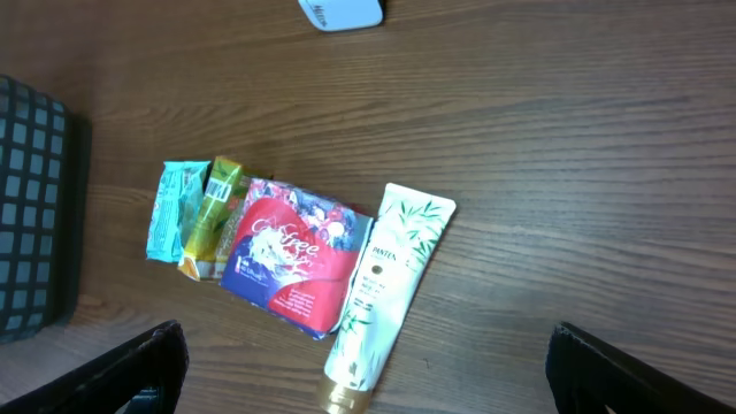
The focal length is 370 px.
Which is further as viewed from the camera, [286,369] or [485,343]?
[286,369]

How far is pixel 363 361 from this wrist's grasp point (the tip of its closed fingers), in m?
0.247

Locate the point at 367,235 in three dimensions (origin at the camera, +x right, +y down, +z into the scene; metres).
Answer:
(0.003, 0.028, 0.351)

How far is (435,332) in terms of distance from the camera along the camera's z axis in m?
0.341

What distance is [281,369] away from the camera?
0.396 m

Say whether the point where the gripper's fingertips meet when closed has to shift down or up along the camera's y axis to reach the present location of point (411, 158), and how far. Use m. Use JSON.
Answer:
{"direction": "up", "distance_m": 0.083}

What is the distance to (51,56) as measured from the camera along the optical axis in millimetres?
688

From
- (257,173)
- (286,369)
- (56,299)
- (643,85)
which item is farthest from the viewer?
(56,299)

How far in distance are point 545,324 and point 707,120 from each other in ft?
0.668

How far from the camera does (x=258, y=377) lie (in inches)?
15.99

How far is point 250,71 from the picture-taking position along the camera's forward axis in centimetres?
48.6

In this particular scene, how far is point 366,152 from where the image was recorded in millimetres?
399

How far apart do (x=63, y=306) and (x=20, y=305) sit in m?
0.062

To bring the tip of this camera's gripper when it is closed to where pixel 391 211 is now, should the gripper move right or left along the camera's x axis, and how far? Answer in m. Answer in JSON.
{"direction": "right", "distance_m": 0.026}

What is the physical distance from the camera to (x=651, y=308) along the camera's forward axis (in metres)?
0.282

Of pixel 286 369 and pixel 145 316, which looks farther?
pixel 145 316

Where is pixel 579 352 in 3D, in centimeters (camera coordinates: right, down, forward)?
(4.7, 3.2, 8.1)

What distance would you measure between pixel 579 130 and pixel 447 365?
236 millimetres

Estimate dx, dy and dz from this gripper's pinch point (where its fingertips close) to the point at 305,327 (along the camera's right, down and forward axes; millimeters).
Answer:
(-53, 75, 240)

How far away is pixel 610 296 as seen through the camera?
29.3 cm

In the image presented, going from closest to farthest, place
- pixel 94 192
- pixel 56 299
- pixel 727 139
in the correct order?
pixel 727 139, pixel 56 299, pixel 94 192

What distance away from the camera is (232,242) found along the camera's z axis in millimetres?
400

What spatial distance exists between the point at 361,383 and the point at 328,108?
0.288 meters

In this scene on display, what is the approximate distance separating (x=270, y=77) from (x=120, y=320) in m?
0.385

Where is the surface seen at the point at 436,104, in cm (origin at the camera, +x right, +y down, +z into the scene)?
(7.3, -10.3, 37.8)

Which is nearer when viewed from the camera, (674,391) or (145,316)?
(674,391)

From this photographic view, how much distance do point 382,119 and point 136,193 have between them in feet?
1.244
